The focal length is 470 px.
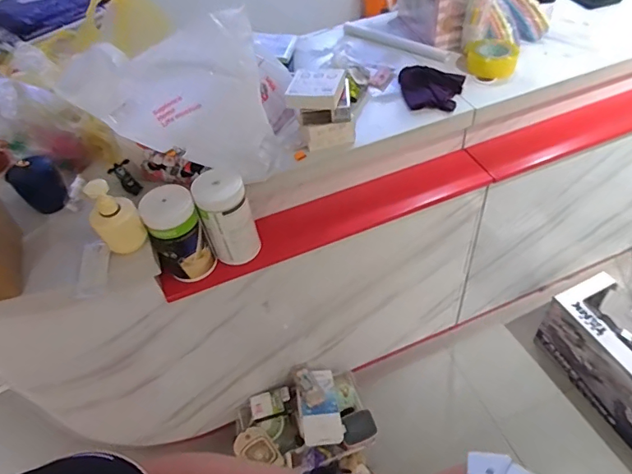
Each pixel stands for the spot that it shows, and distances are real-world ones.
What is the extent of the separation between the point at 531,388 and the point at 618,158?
78.1 cm

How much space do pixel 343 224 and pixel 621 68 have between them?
90.1 centimetres

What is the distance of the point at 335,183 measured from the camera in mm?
1066

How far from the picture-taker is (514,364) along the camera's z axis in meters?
1.55

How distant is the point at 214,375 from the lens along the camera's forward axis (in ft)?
3.93

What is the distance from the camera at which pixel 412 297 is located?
4.479ft

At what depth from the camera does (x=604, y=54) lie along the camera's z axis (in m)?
1.24

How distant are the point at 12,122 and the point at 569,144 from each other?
127.8cm

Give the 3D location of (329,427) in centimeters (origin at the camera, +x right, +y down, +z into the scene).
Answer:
(3.7, 51.4, 124.0)

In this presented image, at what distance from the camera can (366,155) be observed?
104.7cm

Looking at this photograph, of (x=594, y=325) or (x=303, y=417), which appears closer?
(x=303, y=417)

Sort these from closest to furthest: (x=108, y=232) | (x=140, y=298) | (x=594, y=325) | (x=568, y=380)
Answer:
(x=108, y=232) < (x=140, y=298) < (x=594, y=325) < (x=568, y=380)

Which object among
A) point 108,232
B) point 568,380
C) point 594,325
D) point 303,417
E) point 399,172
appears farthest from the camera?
point 568,380

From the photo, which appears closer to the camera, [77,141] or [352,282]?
[77,141]

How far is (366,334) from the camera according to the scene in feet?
4.55

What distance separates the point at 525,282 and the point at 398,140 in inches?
36.39

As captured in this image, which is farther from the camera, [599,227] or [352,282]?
[599,227]

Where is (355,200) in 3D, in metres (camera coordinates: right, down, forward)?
(0.093, -0.083, 1.077)

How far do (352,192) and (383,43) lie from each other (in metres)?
0.54

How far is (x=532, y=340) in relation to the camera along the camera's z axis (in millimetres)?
1650

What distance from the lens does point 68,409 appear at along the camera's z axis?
1.13 m

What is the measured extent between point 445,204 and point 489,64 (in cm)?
41.6

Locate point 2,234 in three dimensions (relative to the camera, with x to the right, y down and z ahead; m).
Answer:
(-0.467, -0.003, 0.720)
